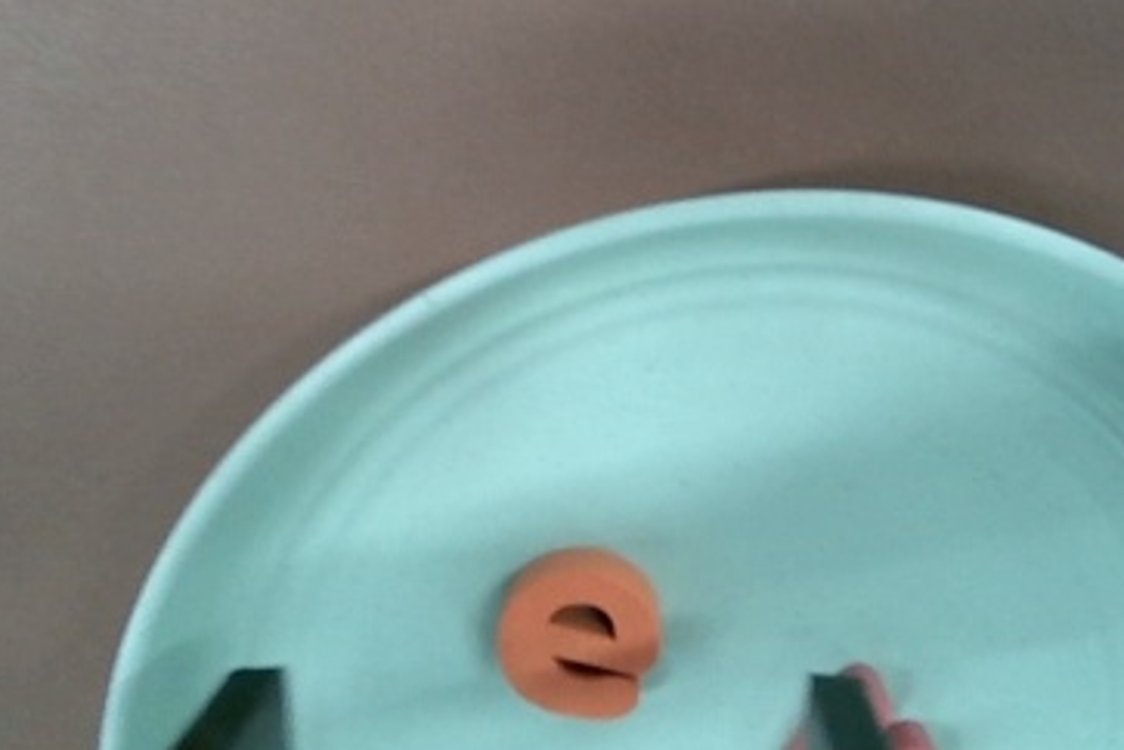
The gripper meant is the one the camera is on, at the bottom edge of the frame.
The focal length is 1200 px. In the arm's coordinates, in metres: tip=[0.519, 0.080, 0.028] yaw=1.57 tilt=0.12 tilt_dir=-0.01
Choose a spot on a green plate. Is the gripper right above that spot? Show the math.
Green plate: pixel (1029, 444)
Where the gripper would land: (562, 640)
Gap right in the picture ≈ 0.071 m
Gap up in the picture ≈ 0.031 m
Picture right, in the arm's axes = (cos(yaw), sin(yaw)) = (cos(1.57), sin(1.57)) = (0.001, 1.000)
Picture up, in the arm's axes = (-sin(yaw), cos(yaw)) = (-1.000, 0.001)
Move = gap right × picture right + gap up × picture up = 0.071 × (0.001, 1.000) + 0.031 × (-1.000, 0.001) = (-0.031, 0.071) m
Target = tip + move = (0.519, 0.080) + (-0.031, 0.071) = (0.488, 0.151) m
Distance to move = √((-0.031)² + 0.071²) = 0.077 m
Lined up (within 0.02 m)? 0.077 ≥ 0.02, so no
